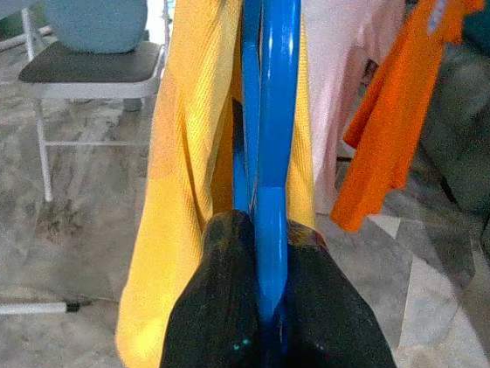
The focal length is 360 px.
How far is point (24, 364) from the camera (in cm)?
80.2
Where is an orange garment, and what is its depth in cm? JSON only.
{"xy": [389, 114], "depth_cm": 74.0}
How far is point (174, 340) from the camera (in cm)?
6.0
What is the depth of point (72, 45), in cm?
103.9
